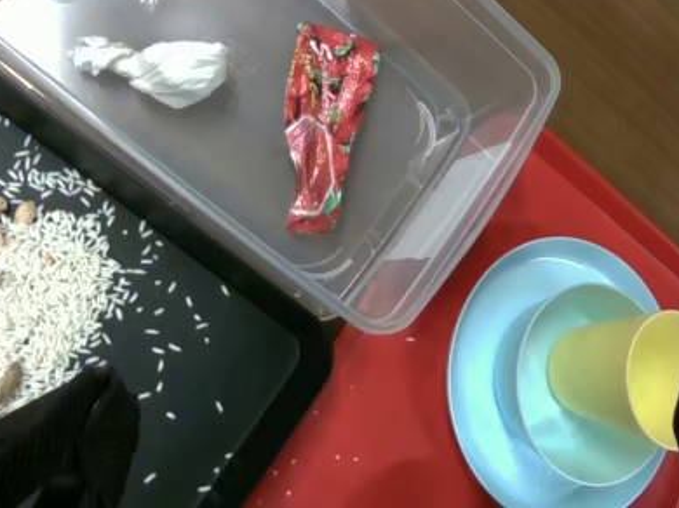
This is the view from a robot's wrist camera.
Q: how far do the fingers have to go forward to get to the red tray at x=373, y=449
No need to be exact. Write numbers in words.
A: Sixteen centimetres.
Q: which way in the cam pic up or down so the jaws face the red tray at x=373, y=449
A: Down.
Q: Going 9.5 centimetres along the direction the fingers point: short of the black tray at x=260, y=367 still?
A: Yes.
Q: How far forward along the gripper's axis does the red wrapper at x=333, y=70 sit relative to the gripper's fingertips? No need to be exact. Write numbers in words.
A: Twenty-nine centimetres.
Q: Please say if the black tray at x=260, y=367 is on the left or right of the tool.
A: Left.
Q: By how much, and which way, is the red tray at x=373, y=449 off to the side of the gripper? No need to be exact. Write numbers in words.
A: Two centimetres to the left.
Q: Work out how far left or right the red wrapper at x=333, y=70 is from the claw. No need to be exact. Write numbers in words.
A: Five centimetres to the left.
